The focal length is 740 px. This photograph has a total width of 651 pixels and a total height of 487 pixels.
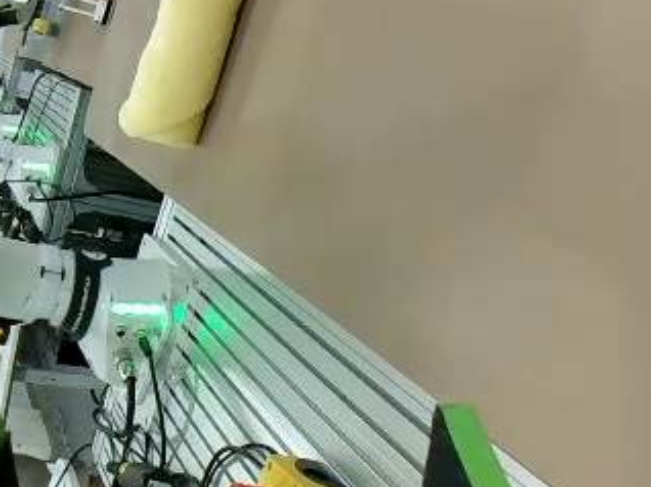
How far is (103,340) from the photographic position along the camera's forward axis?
0.987 metres

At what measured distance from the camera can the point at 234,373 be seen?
862 millimetres

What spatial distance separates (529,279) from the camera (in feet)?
1.137

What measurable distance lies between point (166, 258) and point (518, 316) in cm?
80.5

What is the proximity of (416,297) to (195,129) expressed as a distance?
36.8 cm

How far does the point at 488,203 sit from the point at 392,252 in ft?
0.255

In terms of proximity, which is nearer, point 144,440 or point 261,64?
point 261,64

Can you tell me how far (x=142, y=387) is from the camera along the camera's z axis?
102.2 cm

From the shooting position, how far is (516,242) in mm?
358

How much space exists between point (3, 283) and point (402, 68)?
662mm

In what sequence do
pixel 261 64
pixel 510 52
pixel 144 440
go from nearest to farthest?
pixel 510 52, pixel 261 64, pixel 144 440

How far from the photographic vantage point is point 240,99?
64.8cm

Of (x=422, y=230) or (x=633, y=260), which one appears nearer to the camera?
(x=633, y=260)

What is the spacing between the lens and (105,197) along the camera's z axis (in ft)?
6.437

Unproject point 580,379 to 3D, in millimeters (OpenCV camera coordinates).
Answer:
(112, 58, 310)

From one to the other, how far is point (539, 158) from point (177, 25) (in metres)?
0.411

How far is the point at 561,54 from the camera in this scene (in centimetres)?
35.0

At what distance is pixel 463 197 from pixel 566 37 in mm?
100

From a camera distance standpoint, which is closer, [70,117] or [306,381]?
[306,381]

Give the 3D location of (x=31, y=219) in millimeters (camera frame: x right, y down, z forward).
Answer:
(-854, -70, 2071)

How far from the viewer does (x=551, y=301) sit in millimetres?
332

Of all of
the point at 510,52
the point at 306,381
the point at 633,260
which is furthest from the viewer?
the point at 306,381

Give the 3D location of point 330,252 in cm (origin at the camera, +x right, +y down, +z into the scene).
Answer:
(0.4, 0.6, 49.0)
